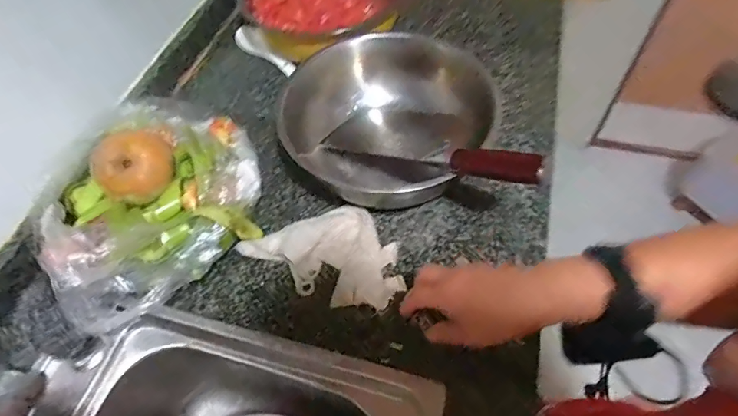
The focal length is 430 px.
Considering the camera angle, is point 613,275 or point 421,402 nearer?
point 613,275

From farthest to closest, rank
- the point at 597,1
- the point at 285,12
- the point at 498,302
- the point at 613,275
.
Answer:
the point at 597,1 → the point at 285,12 → the point at 498,302 → the point at 613,275

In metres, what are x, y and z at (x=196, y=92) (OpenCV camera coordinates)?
(-0.277, -0.186, 0.699)

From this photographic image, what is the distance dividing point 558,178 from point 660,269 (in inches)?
53.35

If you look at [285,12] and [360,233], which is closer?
[360,233]

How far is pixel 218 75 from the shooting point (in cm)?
72.1

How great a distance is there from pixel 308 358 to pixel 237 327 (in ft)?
0.289

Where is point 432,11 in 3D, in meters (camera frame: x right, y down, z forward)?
(0.108, -0.335, 0.743)

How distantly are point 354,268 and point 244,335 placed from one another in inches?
5.43

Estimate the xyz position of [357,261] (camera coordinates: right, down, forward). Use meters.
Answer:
(-0.014, 0.061, 0.498)

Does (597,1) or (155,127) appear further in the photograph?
(597,1)

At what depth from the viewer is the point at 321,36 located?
65.3cm

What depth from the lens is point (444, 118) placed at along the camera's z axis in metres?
0.543

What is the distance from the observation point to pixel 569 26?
1269 mm

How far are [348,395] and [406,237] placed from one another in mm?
186

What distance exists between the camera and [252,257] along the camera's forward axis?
51.6cm

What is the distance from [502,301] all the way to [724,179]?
123.6cm

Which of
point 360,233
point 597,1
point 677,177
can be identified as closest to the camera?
point 360,233

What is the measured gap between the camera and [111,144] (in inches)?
17.86

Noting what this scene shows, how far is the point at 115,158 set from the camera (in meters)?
0.458

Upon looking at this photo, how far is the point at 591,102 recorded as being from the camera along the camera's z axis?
1389 mm

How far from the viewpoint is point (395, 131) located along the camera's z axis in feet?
1.891

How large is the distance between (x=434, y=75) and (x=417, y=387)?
37.7 cm
